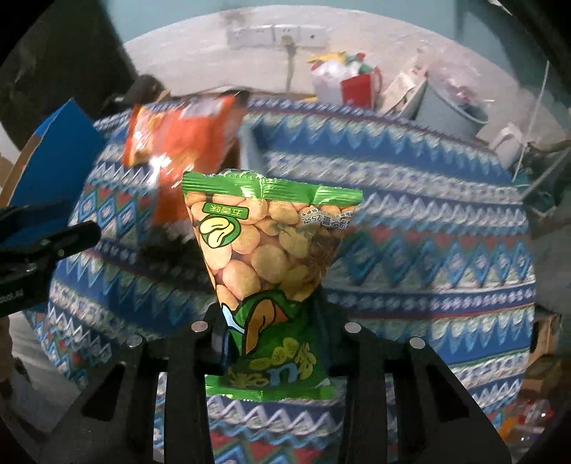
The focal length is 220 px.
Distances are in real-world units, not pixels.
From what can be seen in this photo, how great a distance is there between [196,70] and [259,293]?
973 mm

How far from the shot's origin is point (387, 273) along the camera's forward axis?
17.6 cm

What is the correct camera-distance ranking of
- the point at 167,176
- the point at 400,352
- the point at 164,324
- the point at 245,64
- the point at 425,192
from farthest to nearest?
the point at 245,64
the point at 425,192
the point at 164,324
the point at 167,176
the point at 400,352

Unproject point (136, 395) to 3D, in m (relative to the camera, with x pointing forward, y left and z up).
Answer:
(0.042, 0.042, -0.049)

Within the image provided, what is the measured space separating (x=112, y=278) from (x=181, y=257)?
9.1 centimetres

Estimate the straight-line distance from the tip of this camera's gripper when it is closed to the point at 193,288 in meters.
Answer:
0.10

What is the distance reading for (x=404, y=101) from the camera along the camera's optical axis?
1.705 feet

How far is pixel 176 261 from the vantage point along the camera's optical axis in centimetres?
19.4

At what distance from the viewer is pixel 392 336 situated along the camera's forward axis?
0.502 feet

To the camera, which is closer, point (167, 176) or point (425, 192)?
point (167, 176)

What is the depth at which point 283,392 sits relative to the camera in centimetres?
9.1

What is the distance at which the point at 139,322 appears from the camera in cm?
17.0

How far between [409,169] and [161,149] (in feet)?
0.77

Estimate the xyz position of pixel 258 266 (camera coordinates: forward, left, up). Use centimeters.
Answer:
(7.9, 0.7, -1.3)

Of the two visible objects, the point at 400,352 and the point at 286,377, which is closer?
the point at 400,352

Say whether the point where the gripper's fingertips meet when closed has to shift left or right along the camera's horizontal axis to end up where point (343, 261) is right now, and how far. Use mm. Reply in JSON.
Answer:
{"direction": "right", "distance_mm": 58}

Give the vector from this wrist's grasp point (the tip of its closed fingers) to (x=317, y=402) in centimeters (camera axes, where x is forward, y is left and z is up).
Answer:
(0.5, -3.2, -10.0)

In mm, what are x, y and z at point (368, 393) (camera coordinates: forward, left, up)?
(45, -25, -45)

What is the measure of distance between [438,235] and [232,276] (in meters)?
0.20

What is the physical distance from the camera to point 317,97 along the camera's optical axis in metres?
0.57

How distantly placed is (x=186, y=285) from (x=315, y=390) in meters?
0.14

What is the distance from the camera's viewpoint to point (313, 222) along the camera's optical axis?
9.2 cm

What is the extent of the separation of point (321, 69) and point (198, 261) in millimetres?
584

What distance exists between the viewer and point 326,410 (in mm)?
130

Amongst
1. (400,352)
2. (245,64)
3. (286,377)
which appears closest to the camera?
(400,352)

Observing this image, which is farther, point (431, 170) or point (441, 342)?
point (431, 170)

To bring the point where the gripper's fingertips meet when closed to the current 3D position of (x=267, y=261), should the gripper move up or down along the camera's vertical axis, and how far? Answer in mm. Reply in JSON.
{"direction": "up", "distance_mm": 25}
